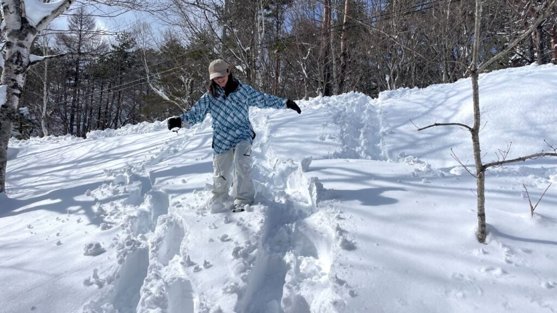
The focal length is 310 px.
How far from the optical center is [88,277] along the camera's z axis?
234 cm

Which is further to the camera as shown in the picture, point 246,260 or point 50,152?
point 50,152

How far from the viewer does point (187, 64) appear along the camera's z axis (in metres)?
15.3

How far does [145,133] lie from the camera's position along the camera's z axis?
796 cm

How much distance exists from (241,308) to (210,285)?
30 centimetres

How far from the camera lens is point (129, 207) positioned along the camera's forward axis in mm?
3623

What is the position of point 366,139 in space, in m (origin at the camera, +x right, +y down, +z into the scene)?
(1.46, -0.29, 5.21)

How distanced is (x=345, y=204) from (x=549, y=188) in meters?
1.90

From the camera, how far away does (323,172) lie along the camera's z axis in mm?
3891

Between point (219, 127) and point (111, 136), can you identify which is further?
point (111, 136)

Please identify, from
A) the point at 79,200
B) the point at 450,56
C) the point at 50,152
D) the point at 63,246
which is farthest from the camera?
the point at 450,56

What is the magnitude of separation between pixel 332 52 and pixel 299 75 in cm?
463

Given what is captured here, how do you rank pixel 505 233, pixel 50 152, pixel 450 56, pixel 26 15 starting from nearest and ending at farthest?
pixel 505 233 < pixel 26 15 < pixel 50 152 < pixel 450 56

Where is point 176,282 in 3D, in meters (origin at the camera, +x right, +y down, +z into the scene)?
(-0.75, 0.93, 2.29)

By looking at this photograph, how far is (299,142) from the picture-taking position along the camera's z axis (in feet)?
16.8

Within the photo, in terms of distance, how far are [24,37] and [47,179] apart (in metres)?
2.37

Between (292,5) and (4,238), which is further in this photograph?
(292,5)

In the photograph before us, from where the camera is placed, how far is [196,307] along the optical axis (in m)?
2.06

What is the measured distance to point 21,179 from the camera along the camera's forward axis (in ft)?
19.6

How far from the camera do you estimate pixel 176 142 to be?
20.8 feet

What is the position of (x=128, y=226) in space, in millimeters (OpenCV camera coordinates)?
(-1465, 689, 3064)

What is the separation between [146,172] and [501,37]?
14.9m

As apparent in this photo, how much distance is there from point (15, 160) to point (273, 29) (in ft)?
42.6
